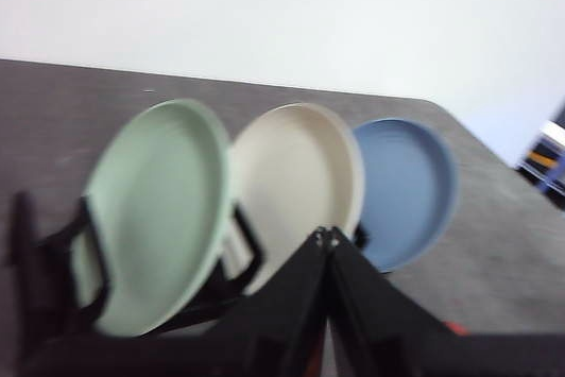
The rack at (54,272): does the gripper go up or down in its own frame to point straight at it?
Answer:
down
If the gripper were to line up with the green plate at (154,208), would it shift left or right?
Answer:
left
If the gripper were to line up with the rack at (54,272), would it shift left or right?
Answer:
left
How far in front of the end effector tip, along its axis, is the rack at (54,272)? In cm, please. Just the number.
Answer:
24.1
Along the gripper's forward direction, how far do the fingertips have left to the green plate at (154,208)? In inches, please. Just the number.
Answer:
10.8
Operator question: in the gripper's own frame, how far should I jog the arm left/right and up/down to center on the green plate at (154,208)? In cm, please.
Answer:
15.5 left, then 13.4 down
